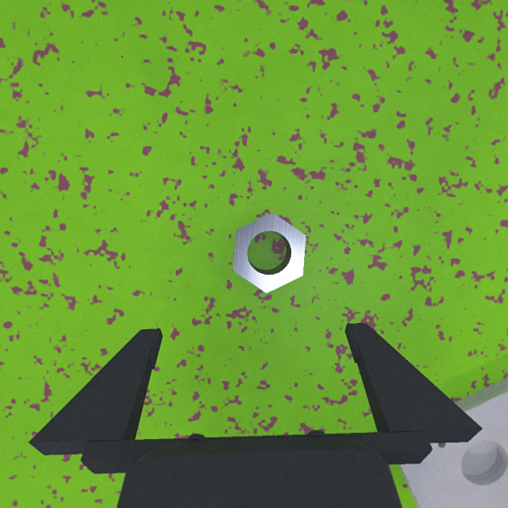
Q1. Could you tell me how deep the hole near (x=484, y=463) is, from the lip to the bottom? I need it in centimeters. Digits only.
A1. 0.8

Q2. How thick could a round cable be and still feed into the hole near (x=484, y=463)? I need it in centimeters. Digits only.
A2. 3.1

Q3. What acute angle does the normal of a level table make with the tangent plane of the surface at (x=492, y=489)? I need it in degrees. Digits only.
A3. 90

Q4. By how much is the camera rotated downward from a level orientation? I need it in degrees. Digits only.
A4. 84

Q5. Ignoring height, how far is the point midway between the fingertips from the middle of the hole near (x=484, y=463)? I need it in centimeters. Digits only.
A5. 18.3

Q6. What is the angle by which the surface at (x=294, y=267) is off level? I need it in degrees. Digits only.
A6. 1

